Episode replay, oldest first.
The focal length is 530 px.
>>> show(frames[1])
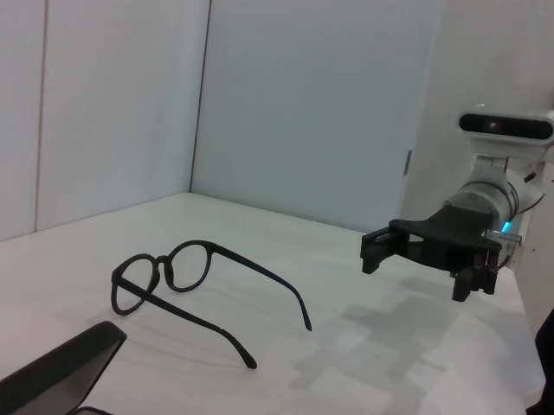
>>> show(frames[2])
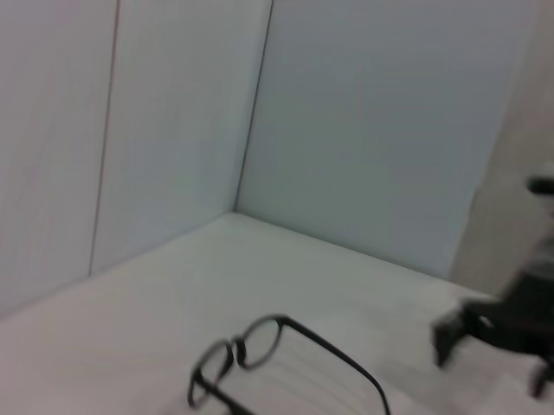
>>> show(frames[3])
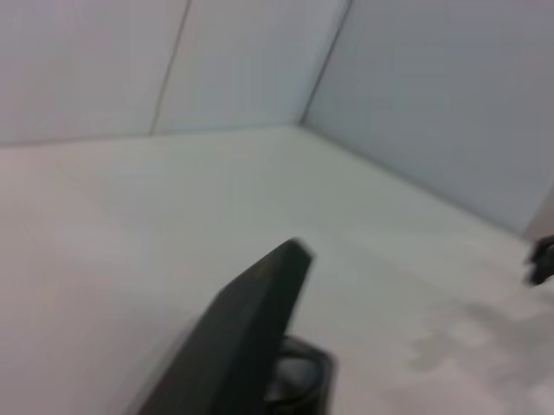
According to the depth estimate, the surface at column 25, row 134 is 427 millimetres from the camera.
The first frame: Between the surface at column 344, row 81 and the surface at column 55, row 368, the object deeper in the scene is the surface at column 344, row 81.
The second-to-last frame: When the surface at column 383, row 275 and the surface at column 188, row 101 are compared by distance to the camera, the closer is the surface at column 188, row 101.
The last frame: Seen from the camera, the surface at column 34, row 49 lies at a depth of 394 millimetres.
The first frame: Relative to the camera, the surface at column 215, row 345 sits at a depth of 458 millimetres.
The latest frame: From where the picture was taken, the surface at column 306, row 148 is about 781 millimetres away.
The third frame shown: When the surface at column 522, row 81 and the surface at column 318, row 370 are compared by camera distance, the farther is the surface at column 522, row 81.
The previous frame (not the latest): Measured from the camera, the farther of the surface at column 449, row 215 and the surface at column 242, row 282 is the surface at column 449, row 215.
